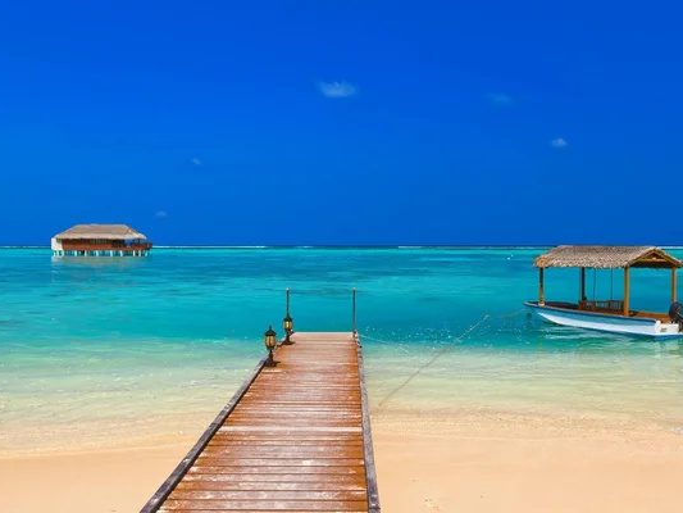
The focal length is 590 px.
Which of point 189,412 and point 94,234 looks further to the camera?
point 94,234

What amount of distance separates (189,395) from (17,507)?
5020 millimetres

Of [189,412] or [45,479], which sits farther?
[189,412]

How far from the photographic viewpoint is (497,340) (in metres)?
19.1

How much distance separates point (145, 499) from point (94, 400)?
16.6 feet

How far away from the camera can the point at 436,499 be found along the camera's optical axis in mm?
7190

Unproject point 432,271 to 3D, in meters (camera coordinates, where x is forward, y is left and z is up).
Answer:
(61.02, -9.43, -1.53)

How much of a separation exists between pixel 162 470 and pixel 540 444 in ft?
18.4

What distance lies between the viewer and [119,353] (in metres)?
16.7

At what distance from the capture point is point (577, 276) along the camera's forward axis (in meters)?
60.5

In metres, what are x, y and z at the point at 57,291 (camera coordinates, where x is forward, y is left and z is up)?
(35.67, 17.00, -2.11)

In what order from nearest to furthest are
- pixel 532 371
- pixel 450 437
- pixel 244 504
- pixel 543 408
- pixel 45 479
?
1. pixel 244 504
2. pixel 45 479
3. pixel 450 437
4. pixel 543 408
5. pixel 532 371

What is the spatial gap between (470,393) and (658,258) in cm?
1133

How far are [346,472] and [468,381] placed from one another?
296 inches

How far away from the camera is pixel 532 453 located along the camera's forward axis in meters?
8.68

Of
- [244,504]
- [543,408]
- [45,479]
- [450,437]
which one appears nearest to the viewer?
[244,504]

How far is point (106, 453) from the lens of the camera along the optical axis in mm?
8831

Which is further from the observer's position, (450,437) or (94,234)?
(94,234)

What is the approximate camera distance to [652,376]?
45.4 ft

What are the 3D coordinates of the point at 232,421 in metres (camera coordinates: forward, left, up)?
(8.19, 1.50, -2.27)

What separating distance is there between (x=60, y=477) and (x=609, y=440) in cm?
808

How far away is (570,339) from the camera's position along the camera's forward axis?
19067 millimetres

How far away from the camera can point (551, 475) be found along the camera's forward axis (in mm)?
7909
